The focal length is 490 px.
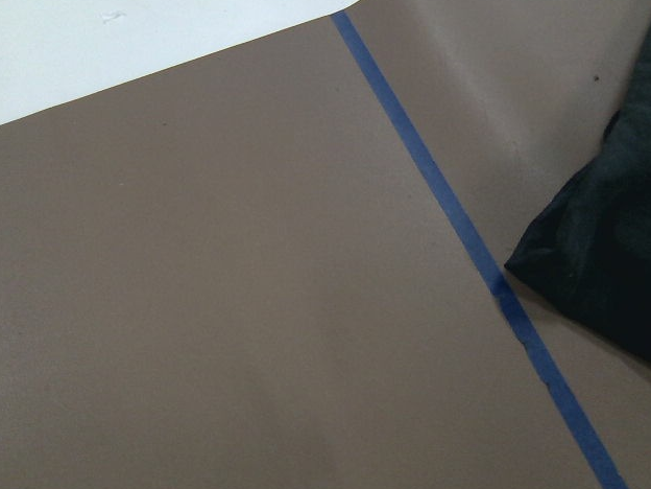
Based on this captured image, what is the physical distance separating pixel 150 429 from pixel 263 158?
15.5cm

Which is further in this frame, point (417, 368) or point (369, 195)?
point (369, 195)

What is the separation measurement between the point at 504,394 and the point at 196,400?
0.476ft

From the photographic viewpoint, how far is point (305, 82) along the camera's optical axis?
303mm

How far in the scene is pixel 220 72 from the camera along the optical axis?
309mm

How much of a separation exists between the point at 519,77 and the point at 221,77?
0.184 m

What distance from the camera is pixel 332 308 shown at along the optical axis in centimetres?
24.6

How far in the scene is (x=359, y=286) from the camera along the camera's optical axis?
249 mm

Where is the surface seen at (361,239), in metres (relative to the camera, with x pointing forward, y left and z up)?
(0.259, -0.019, 0.003)

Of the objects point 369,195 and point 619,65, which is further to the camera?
point 619,65

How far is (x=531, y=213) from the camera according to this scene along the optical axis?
0.853 feet

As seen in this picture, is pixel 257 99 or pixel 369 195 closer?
pixel 369 195

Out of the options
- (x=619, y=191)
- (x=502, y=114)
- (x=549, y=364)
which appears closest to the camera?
(x=549, y=364)

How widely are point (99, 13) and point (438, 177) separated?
39.9cm

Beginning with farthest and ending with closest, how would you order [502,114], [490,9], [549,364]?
[490,9] → [502,114] → [549,364]

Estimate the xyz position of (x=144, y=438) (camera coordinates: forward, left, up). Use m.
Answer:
(0.227, 0.085, -0.091)

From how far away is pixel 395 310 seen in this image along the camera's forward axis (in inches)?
9.58

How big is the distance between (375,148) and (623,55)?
0.168 meters

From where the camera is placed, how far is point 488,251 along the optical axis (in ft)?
0.829

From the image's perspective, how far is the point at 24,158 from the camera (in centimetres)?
29.2

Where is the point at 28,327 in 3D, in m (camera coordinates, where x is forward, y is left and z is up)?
(0.251, 0.153, -0.043)

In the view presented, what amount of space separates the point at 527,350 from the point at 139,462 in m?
0.189

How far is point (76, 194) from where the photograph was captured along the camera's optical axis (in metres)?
0.280
